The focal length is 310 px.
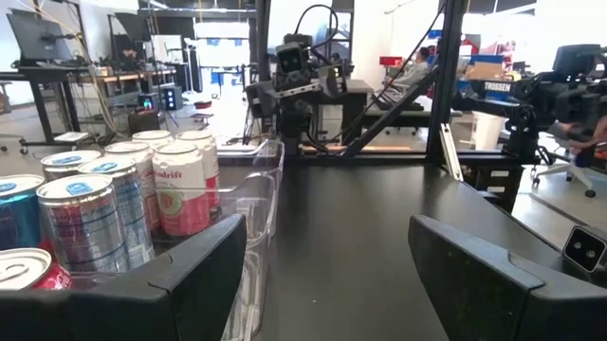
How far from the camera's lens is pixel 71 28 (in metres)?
3.25

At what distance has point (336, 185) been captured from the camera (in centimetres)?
60.3

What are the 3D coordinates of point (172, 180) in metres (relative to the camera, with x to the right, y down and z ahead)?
(-0.170, 0.008, 0.390)

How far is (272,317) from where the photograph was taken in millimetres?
289

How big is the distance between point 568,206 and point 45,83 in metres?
5.57

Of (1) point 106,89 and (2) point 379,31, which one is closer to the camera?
(2) point 379,31

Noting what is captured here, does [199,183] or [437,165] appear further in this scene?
[437,165]

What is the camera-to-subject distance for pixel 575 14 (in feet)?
8.72

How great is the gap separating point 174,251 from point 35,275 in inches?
5.96

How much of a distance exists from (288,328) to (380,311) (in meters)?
0.09

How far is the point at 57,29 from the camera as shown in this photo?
3278 mm

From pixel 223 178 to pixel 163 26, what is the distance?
4.11 m

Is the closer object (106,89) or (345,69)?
(345,69)

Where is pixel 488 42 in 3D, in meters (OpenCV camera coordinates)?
(1.985, -1.436, 3.306)

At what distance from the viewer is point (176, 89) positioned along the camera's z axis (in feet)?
12.59

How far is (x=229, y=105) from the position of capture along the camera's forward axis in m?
4.11

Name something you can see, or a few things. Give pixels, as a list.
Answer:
- person (416,65)

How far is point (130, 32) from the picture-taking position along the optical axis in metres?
3.48
